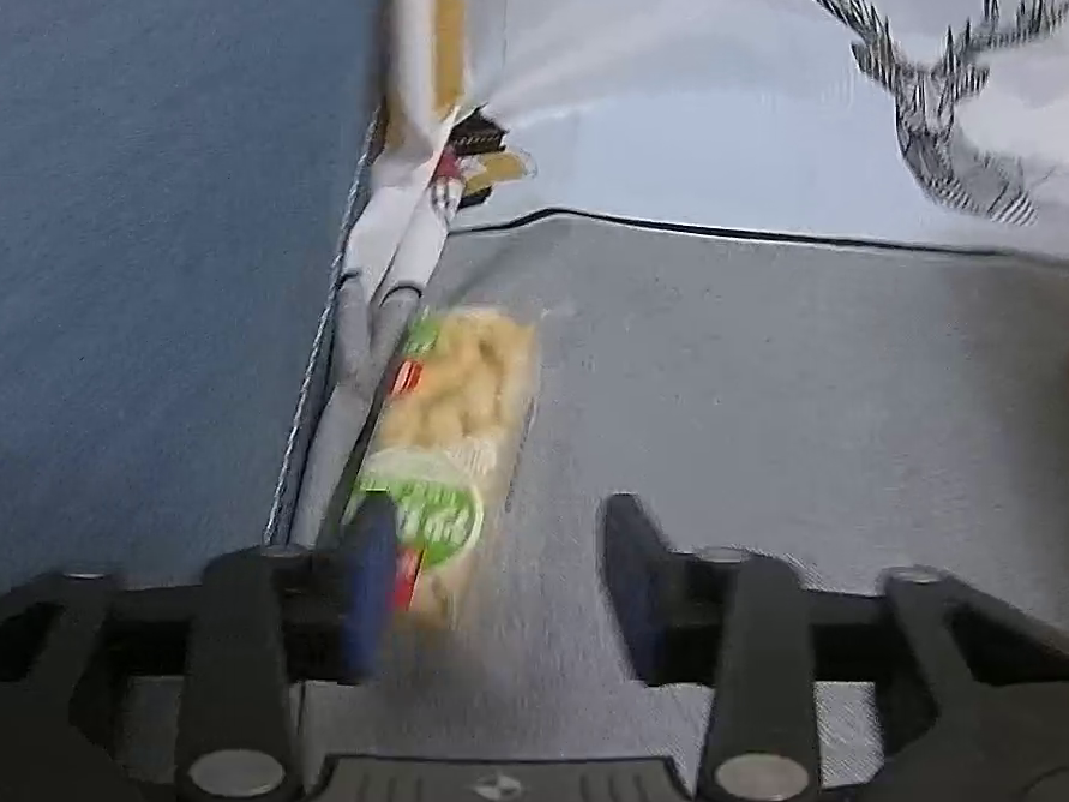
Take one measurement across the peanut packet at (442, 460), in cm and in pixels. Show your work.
True size ~ 4.2 cm
Edges: (373, 433), (509, 486)
Apparent size = sqrt((509 - 373)**2 + (486 - 433)**2) = 146 px
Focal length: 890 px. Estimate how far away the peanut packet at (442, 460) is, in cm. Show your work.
Depth = focal length * true size / apparent size = 890 * 4.2 / 146 = 25.6 cm
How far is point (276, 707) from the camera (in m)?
0.07
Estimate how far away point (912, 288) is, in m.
0.33
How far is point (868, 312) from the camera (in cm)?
31.8
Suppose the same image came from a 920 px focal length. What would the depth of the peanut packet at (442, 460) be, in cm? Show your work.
Depth = focal length * true size / apparent size = 920 * 4.2 / 146 = 26.5 cm
